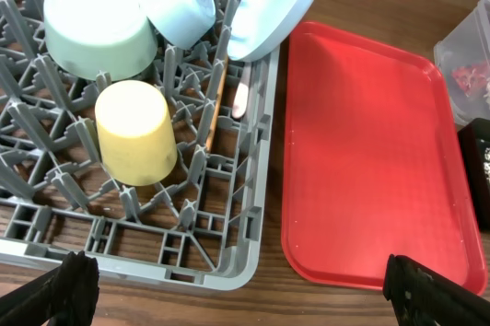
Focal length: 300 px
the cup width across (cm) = 6
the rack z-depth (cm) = 20
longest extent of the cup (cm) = 10
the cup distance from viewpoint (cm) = 24
